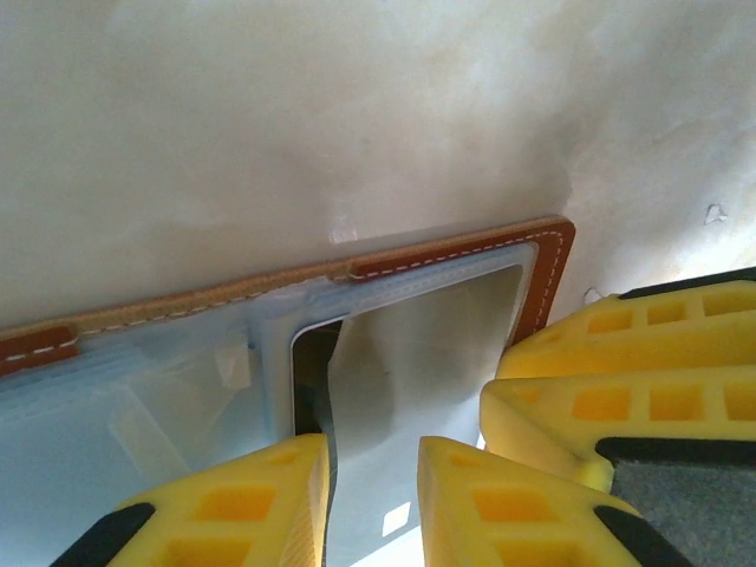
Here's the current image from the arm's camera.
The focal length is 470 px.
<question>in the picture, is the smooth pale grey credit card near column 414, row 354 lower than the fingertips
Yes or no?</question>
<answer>No</answer>
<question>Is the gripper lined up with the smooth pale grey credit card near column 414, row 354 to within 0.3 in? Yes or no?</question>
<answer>No</answer>
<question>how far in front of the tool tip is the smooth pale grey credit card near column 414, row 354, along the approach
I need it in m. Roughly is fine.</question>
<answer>0.01 m</answer>
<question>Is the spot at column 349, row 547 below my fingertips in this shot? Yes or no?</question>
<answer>Yes</answer>
